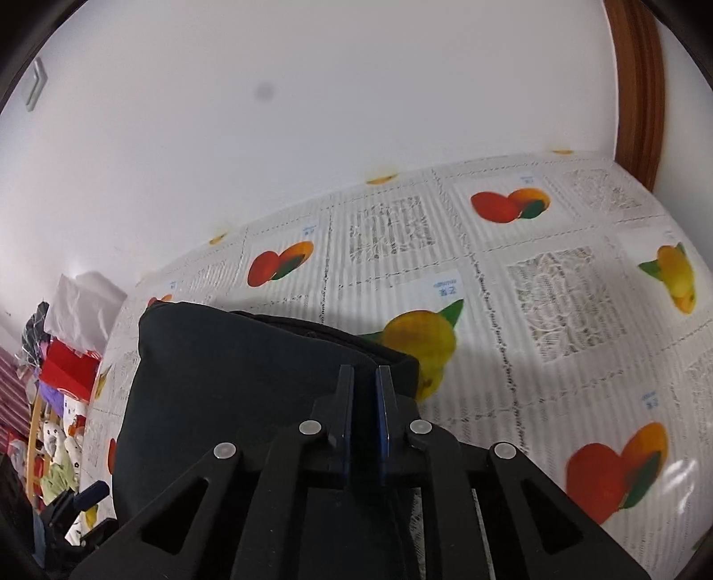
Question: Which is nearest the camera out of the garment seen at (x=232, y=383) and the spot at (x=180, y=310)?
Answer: The garment seen at (x=232, y=383), by the look of it.

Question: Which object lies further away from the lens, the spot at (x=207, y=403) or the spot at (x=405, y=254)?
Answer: The spot at (x=405, y=254) is further.

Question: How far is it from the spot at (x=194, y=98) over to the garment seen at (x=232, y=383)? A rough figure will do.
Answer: approx 12 in

